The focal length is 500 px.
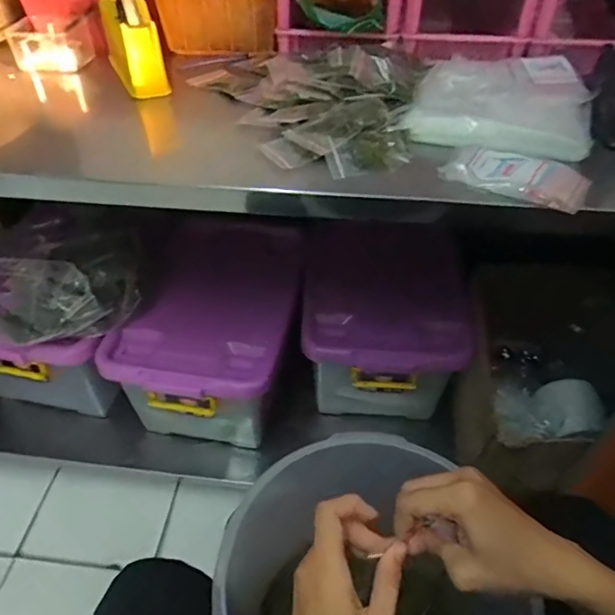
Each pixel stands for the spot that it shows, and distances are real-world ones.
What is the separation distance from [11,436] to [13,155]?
737mm

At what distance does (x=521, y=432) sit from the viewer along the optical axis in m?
0.876

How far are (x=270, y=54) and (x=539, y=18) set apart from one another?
44.3cm

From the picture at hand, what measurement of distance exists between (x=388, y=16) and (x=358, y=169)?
36.0 centimetres

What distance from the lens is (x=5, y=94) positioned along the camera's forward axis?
830mm

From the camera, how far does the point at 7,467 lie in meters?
1.264

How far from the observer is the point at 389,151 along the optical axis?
606mm

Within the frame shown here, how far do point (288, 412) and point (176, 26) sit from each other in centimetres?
88.0

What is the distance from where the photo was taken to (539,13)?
0.798m

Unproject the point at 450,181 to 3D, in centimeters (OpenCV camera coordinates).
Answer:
(16.0, -14.2, 56.5)

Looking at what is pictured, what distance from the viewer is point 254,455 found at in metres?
1.160

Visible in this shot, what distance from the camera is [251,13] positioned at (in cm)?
83.8

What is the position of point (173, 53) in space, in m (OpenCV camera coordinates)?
(-0.238, -0.454, 0.898)

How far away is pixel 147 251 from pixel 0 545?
0.834 meters

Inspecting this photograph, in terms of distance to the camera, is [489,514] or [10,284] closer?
[489,514]

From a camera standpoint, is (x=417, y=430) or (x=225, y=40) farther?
(x=417, y=430)

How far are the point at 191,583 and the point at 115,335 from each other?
66.8 centimetres

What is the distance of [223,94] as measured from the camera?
748mm

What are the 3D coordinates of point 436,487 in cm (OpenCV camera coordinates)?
(9.0, 12.5, 34.9)

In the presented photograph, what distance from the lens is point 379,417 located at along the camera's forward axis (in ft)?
3.980

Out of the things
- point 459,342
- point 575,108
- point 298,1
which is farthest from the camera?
point 459,342

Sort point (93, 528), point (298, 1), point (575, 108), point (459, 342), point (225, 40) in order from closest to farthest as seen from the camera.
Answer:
point (575, 108) < point (298, 1) < point (225, 40) < point (459, 342) < point (93, 528)

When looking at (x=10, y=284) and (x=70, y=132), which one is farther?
(x=10, y=284)
